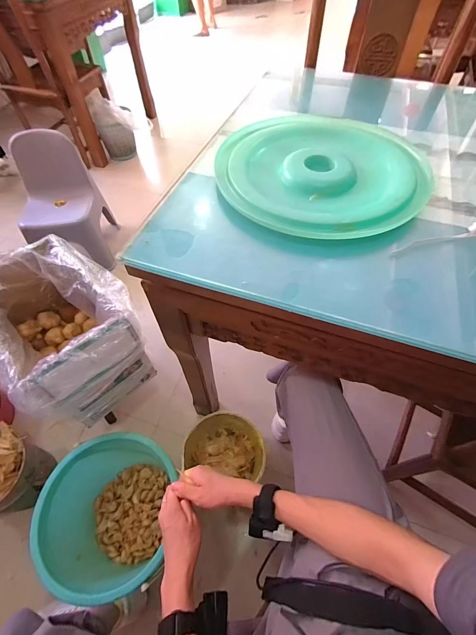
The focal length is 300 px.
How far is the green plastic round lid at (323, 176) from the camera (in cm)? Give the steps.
Edge pixels: (213, 166), (433, 190)
True size ~ 39.4 cm
Size in pixels = sqrt((433 - 213)**2 + (190 - 166)**2) = 221 px
Depth = focal length * true size / size in pixels = 300 * 39.4 / 221 = 53.5 cm
